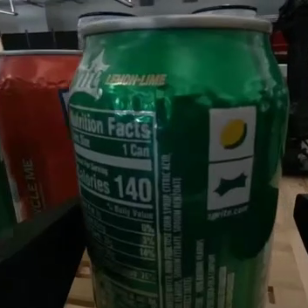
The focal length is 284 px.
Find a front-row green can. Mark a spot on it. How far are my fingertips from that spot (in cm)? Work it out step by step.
Where the fingertips would meet: pixel (201, 209), depth ≈ 11.0 cm
Front-row green can: pixel (182, 157), depth ≈ 6.7 cm
Ahead = object depth - fingertip depth = 6.7 - 11.0 = -4.3 cm
Right of the fingertips ≈ -0.8 cm
Down from the fingertips ≈ -2.0 cm
Distance = sqrt(ahead^2 + right^2 + down^2) = sqrt((-4.3)^2 + (-0.8)^2 + (-2.0)^2) = 4.8 cm
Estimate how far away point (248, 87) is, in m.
0.068
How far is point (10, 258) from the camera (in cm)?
5.9
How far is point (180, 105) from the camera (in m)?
0.063
